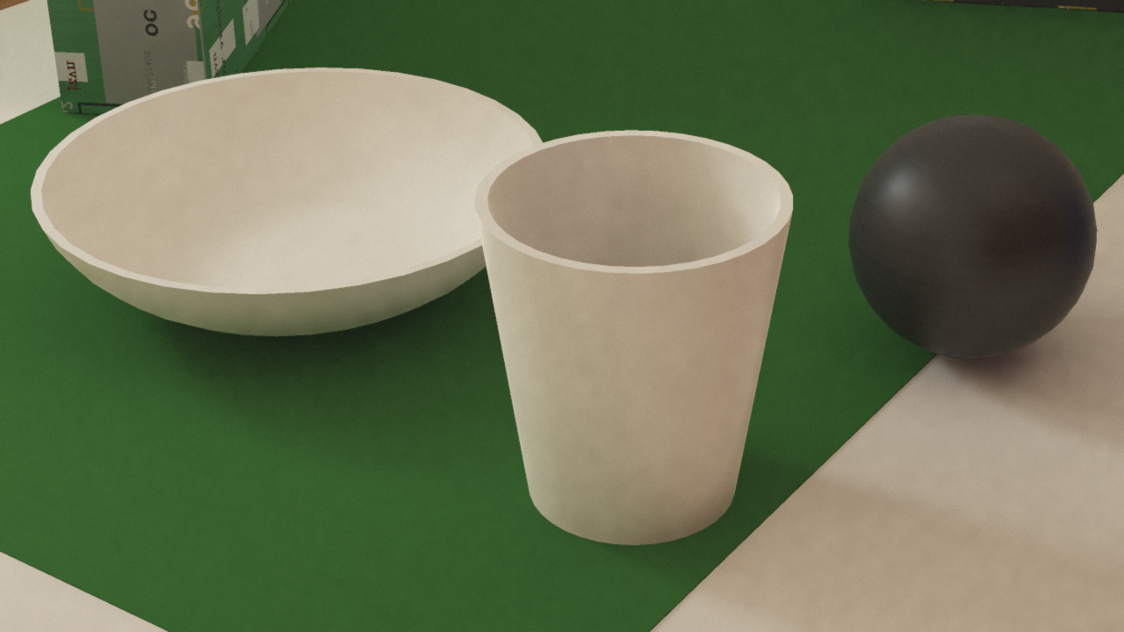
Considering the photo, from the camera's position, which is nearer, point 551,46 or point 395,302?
point 395,302

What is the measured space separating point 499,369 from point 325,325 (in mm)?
50

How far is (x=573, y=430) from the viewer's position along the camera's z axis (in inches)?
19.61

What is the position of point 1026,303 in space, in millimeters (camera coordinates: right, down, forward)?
(122, -3, 555)

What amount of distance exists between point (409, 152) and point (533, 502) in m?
0.179

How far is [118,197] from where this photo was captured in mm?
647

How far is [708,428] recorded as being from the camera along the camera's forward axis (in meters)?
0.500

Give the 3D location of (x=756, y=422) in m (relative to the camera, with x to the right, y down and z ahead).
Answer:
(0.052, 0.028, 0.563)

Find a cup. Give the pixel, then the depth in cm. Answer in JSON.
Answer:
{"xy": [633, 341], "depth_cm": 47.7}

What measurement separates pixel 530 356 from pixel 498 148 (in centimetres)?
17.2

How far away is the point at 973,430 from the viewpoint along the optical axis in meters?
0.559

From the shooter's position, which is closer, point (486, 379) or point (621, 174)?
point (621, 174)

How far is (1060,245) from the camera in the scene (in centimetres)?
55.4

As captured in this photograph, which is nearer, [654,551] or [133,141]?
[654,551]

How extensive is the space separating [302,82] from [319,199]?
0.134 feet

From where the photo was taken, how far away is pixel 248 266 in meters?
0.633

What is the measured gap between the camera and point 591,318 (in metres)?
0.475

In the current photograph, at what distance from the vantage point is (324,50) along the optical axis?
0.788 m

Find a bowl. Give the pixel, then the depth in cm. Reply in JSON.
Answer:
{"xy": [279, 197], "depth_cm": 67.1}
